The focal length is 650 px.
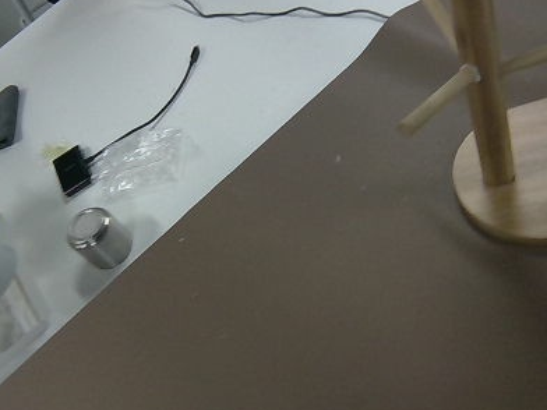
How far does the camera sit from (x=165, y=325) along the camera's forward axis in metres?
0.538

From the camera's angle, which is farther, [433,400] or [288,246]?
[288,246]

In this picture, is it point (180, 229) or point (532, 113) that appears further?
point (180, 229)

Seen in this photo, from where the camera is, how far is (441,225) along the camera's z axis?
1.642 ft

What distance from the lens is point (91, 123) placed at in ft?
2.977

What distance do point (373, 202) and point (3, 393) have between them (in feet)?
1.161

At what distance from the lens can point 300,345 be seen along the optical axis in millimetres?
486

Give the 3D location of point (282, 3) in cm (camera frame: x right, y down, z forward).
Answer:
(1.3, -28.3, 90.9)

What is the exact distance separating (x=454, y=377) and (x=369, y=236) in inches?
5.16

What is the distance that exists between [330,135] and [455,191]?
134 millimetres

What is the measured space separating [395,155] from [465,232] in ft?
0.323

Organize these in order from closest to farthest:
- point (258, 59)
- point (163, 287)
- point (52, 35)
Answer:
point (163, 287), point (258, 59), point (52, 35)

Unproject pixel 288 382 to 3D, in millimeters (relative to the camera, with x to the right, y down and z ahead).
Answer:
(11, 129, 472)

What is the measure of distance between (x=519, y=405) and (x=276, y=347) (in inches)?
6.86

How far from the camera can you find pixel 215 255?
0.561 meters

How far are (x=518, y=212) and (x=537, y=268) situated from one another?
4.4 centimetres

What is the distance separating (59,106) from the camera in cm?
95.7

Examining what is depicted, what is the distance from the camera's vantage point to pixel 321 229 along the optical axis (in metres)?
0.538

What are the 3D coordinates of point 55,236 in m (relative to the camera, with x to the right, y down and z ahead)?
(-0.269, 0.039, 0.803)

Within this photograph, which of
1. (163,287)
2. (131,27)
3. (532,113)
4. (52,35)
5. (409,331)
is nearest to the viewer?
(409,331)

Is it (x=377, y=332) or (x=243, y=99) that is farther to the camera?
(x=243, y=99)

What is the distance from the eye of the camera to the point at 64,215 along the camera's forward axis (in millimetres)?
818

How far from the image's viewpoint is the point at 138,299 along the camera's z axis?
0.564 metres
